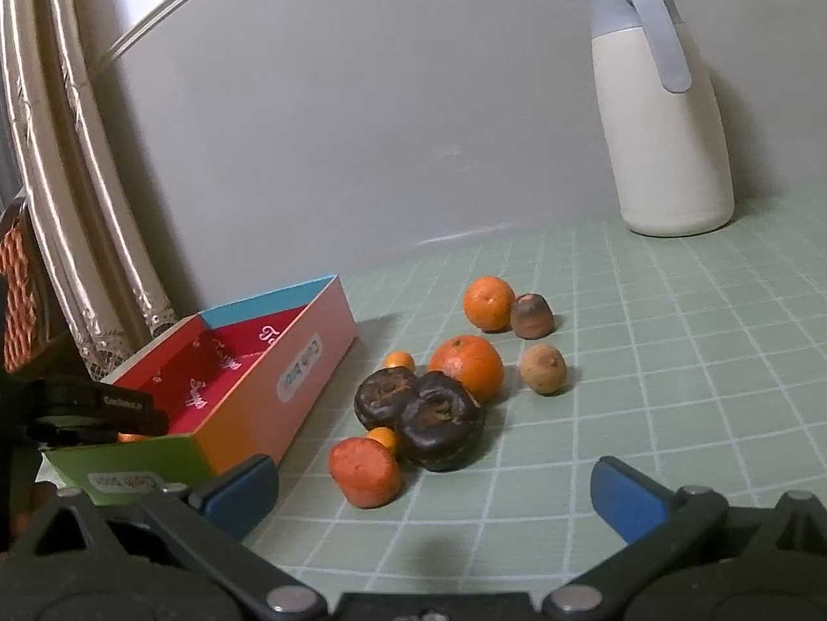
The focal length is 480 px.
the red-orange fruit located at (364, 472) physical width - 0.030 m.
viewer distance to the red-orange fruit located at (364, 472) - 0.222 m.
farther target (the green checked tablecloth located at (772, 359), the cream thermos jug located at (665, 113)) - The cream thermos jug.
